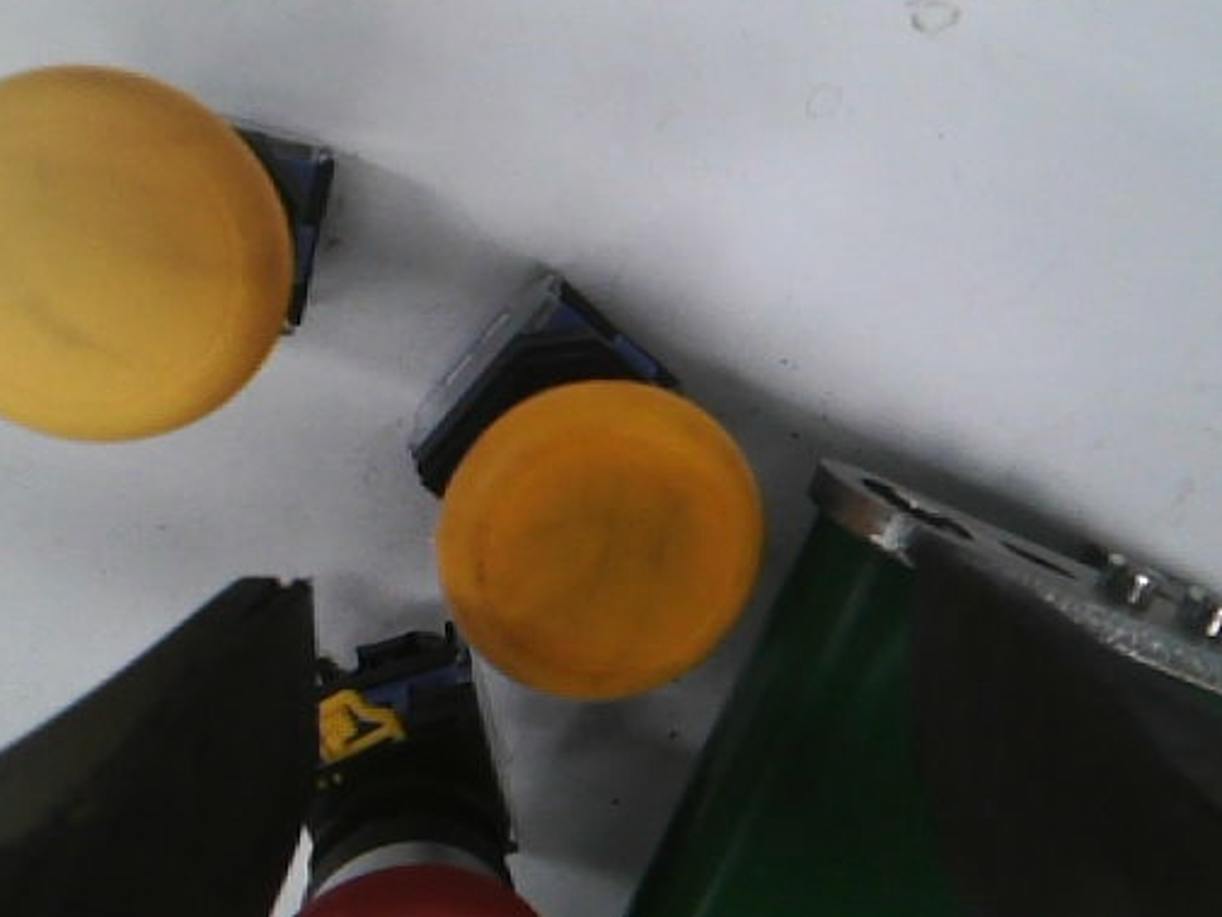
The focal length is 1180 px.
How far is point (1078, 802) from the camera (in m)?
0.09
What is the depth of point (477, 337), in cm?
20.5
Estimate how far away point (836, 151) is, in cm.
20.8
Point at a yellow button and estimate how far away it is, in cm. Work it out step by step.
Position in the image: (95, 248)
Edge pixels: (93, 68), (93, 439)
Apparent size = 439 − 68 = 371 px
Actual size ≈ 3.8 cm
Depth = focal length × actual size ÷ apparent size = 1180 × 3.8 ÷ 371 = 12.1 cm
